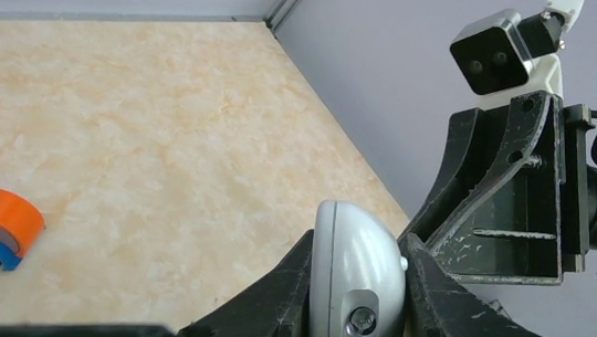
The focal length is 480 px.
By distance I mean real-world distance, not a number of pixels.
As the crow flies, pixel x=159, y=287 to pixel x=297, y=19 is 66 centimetres.
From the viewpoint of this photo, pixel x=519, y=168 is 22 centimetres away.
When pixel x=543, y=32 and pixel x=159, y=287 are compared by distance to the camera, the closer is pixel x=543, y=32.
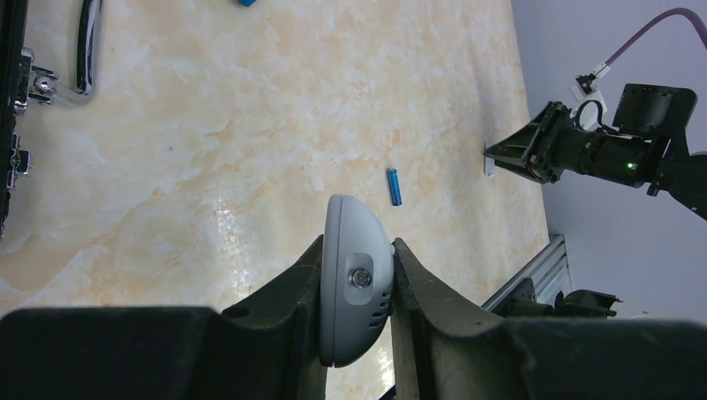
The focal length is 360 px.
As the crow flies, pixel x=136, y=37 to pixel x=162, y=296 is 18 centimetres.
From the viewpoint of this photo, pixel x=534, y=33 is 74 centimetres away.
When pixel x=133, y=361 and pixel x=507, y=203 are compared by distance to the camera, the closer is pixel x=133, y=361.
